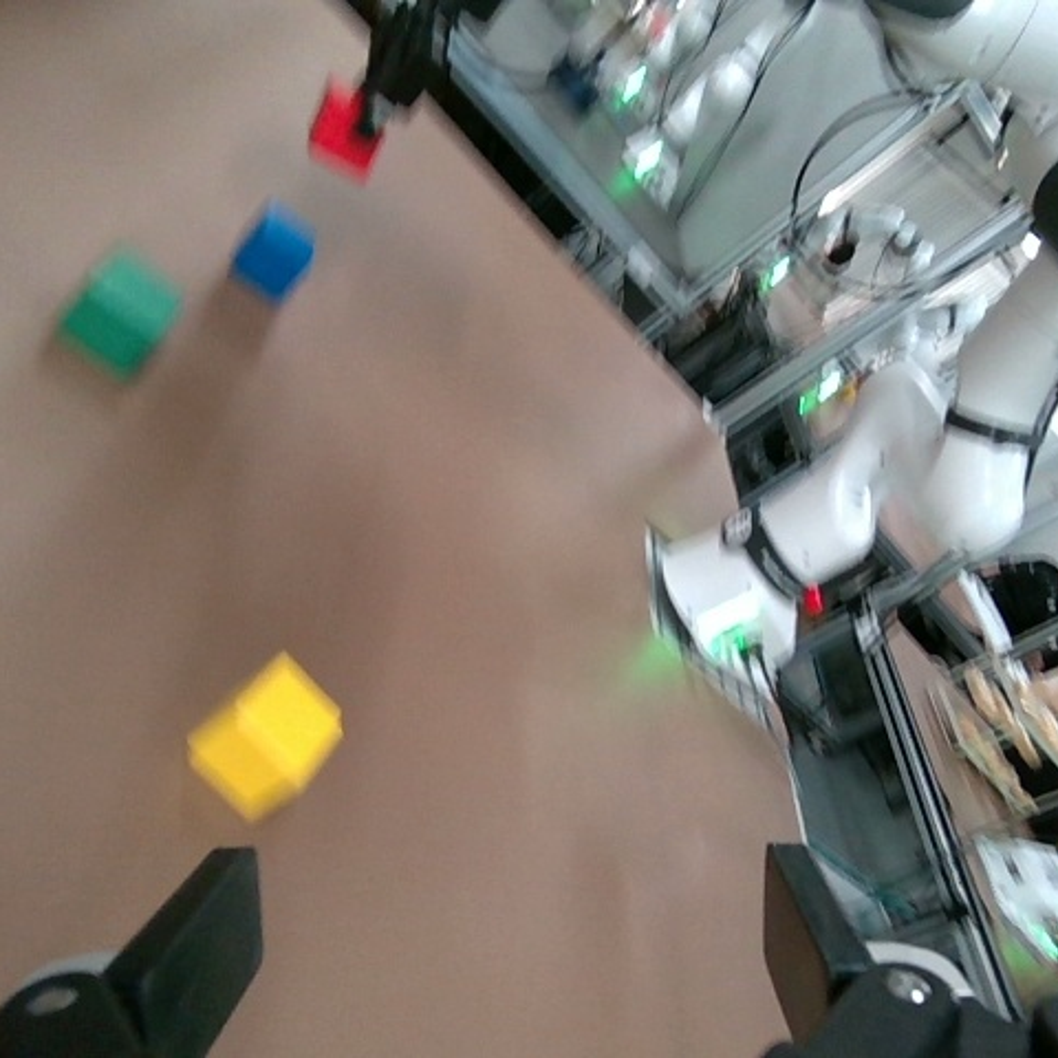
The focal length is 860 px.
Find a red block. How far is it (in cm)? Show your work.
Position in the image: (333, 142)
Opposite edges: (315, 117), (377, 144)
Span in the image = √((377 - 315)² + (144 - 117)²) = 68 px
Actual span ≈ 5.8 cm
Depth = focal length · actual span / span in the image = 860 · 5.8 / 68 = 73.4 cm
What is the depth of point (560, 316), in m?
1.354
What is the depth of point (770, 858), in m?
0.145
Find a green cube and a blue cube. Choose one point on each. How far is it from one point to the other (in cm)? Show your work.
Green cube: at (124, 309), depth ≈ 53.1 cm
Blue cube: at (276, 254), depth ≈ 71.1 cm
Difference in the image plane ≈ 10.0 cm
Depth difference = 71.1 - 53.1 = 18.0 cm
Distance = √(difference in the image plane² + depth difference²) = √(10.0² + 18.0²) = 20.6 cm
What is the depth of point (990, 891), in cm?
141.3
